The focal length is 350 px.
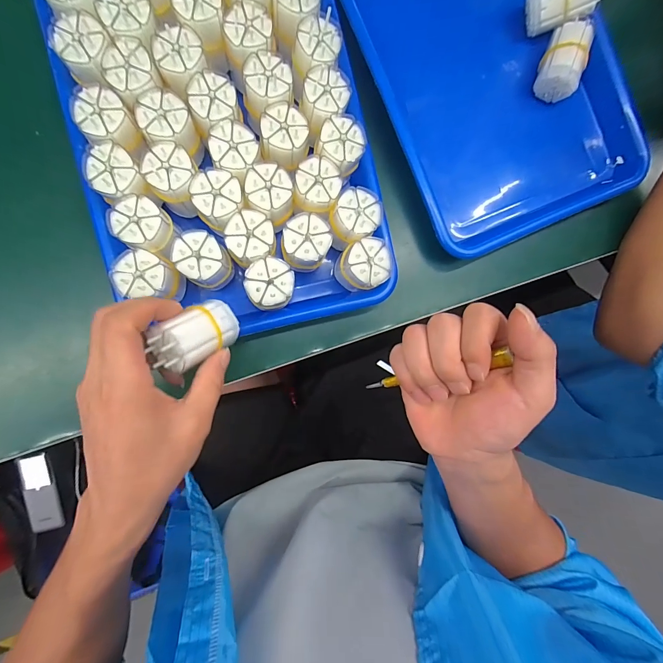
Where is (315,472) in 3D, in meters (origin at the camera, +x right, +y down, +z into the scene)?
(-0.022, 0.195, 0.475)

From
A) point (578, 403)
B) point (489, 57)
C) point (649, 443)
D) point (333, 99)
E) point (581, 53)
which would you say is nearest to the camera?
point (333, 99)

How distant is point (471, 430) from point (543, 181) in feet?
1.01

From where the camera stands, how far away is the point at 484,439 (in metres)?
0.23

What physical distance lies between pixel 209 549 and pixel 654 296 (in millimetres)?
487

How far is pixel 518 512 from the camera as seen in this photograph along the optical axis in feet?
0.91

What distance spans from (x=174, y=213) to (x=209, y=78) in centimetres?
11.0

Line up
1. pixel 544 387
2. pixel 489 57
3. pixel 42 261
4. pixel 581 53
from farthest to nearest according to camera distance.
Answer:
pixel 42 261 > pixel 489 57 > pixel 581 53 > pixel 544 387

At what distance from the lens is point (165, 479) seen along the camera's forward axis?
221 millimetres

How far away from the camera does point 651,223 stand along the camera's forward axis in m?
0.36

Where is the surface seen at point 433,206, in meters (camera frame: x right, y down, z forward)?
(0.096, -0.118, 0.337)

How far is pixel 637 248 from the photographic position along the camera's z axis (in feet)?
1.20

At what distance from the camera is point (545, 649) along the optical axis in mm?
200

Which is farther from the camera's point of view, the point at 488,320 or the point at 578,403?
the point at 578,403

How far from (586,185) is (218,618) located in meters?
0.52

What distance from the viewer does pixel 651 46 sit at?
43.6 centimetres

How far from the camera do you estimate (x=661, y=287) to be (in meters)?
0.34

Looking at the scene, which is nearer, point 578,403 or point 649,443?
point 649,443

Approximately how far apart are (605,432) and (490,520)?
0.37m

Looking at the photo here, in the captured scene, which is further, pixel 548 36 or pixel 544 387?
pixel 548 36

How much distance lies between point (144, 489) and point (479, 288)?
0.35m

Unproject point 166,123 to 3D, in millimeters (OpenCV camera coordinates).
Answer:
(-126, -159, 274)

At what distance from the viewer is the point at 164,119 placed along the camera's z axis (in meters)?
0.27
